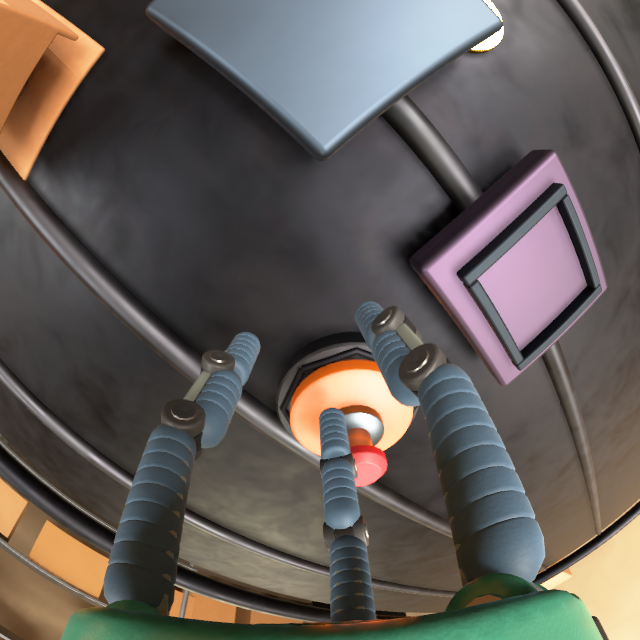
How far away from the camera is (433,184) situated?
0.19 metres

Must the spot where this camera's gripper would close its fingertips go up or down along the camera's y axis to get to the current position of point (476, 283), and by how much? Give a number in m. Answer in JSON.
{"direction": "up", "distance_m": 0.049}

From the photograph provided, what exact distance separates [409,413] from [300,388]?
0.280ft

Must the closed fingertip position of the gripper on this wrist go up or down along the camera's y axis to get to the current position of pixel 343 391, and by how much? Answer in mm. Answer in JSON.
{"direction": "down", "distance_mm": 22}

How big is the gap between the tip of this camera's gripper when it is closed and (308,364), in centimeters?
5.9

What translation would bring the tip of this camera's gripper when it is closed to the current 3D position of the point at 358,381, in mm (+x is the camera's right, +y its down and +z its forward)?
(28, 14, 45)

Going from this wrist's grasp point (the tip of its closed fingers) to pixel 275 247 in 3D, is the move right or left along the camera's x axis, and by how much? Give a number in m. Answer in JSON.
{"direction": "left", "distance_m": 0.028}

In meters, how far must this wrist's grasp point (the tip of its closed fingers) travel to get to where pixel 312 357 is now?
0.06

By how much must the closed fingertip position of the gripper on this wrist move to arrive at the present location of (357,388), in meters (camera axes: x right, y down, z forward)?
(0.028, 0.020, 0.047)

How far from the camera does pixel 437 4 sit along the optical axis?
0.10 m

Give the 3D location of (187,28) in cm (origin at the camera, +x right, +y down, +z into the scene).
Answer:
(-6.9, -15.2, 10.1)

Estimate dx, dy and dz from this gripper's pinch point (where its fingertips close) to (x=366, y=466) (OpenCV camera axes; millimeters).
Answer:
(31, 63, 13)

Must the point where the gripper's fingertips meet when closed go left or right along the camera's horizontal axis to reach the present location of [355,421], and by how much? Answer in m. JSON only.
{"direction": "right", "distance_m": 0.026}

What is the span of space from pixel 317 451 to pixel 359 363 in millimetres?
85

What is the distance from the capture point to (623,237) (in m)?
0.20

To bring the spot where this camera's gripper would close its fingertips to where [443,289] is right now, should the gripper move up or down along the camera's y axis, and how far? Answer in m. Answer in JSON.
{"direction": "up", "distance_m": 0.046}

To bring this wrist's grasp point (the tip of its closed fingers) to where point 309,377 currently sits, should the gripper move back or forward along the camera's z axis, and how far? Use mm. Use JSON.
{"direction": "forward", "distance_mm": 57}

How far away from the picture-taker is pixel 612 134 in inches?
6.25

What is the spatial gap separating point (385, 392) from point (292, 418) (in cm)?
7.1

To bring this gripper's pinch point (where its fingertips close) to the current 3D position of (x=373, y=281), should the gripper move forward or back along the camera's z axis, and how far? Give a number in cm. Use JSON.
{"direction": "forward", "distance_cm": 5.3}
